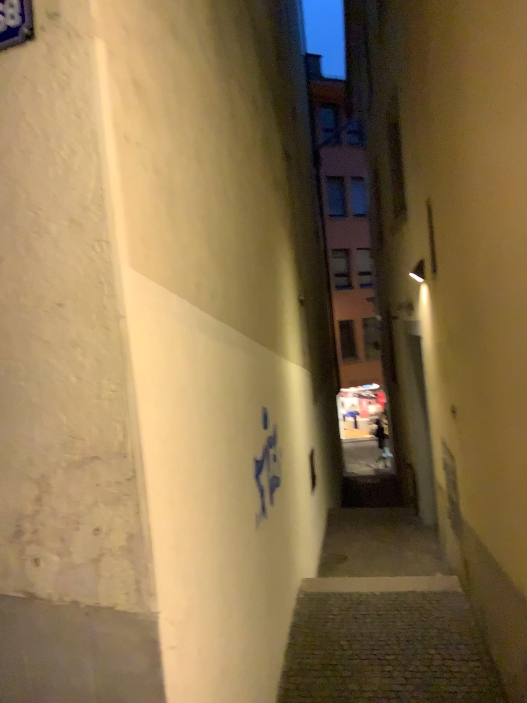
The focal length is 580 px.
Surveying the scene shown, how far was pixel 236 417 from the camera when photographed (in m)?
2.97

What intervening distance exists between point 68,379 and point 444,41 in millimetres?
2854

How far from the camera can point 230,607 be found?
2.58 meters

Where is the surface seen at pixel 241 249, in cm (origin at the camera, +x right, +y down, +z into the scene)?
(-12, -56, 346)

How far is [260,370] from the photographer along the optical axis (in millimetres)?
3740

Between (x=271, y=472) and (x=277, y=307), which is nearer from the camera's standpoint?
(x=271, y=472)

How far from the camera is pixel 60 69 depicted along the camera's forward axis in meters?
1.68

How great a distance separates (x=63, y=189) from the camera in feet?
5.64

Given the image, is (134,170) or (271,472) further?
(271,472)

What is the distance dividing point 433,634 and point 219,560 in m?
2.45

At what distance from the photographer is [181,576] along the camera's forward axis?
1.93 metres

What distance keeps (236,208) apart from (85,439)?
6.45 ft

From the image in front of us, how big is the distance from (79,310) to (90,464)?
47 centimetres

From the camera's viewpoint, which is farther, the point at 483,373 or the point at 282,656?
the point at 282,656

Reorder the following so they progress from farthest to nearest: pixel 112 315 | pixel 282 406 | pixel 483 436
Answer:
pixel 282 406, pixel 483 436, pixel 112 315

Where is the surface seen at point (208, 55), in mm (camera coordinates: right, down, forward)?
(-270, -1453, 2910)

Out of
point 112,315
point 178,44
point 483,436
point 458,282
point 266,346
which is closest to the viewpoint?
point 112,315

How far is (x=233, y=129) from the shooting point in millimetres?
3393

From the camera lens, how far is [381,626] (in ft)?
14.0

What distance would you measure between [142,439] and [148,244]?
0.62 metres

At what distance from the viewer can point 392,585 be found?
4926 mm

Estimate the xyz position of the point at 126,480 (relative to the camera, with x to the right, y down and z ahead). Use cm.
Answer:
(-41, 41, 173)

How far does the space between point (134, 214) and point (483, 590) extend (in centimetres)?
341
